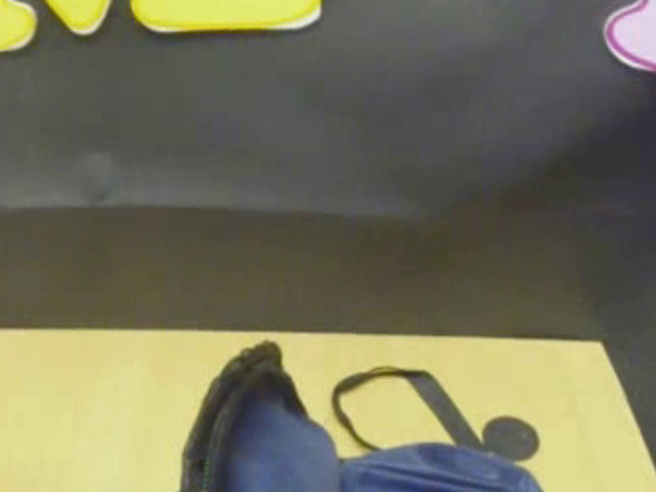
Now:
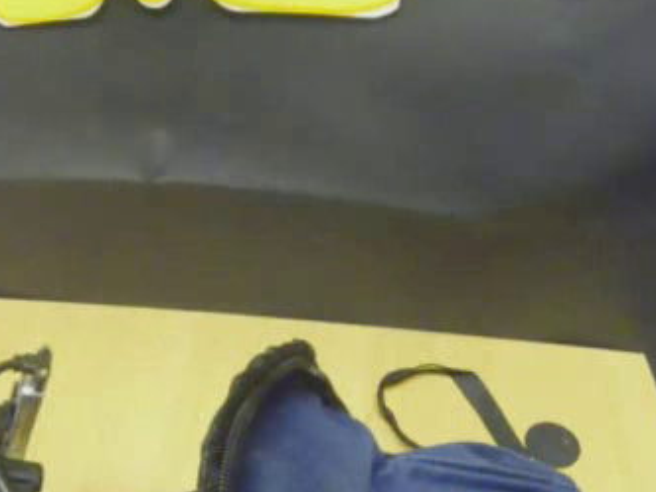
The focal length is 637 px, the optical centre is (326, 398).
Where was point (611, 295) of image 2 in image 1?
[560, 285]
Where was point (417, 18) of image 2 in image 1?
[340, 25]
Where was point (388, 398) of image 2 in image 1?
[344, 403]
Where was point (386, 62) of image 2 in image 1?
[313, 71]
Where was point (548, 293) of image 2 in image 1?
[496, 288]
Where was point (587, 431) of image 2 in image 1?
[546, 422]
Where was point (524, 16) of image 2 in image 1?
[445, 16]
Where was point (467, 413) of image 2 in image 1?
[423, 413]
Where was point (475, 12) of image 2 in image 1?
[396, 15]
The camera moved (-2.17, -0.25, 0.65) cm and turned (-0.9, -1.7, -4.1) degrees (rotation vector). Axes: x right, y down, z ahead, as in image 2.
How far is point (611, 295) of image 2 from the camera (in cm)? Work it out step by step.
Same point in image 1: (560, 285)
Lens distortion: too large to triangulate
Estimated depth ≈ 55.6 cm
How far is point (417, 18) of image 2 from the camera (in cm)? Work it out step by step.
Same point in image 1: (340, 25)
Lens distortion: too large to triangulate
Estimated depth ≈ 38.0 cm
